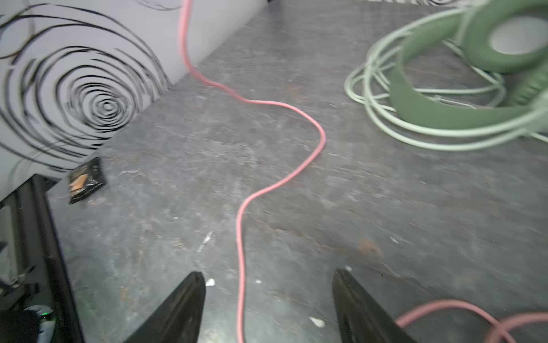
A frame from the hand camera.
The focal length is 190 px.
Question: Which way is the spot at pixel 444,116 from the hand, and how far along each of the hand's axes, in cm?
Answer: Approximately 18.2 centimeters right, 4.6 centimeters up and 13.2 centimeters forward.

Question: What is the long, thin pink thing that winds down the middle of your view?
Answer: It looks like a pink cable or cord.

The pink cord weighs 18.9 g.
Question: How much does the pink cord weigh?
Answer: 18.9 g

Question: what sideways move puts the gripper in line with the small dark foil packet at pixel 86,181, in cm?
Answer: From here, 30.3 centimeters left.

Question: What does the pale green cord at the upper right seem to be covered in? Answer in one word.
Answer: Plastic

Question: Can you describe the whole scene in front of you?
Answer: I'm looking at a worn grey surface with a wavy pink cord running across it and the dark tips of my gripper at the bottom edge. At the upper right there is a green rounded object with pale green cord looped around it, and at the upper left there are dark spiral lines against a pale background. A small dark item lies near the left side, next to a black object at the edge.

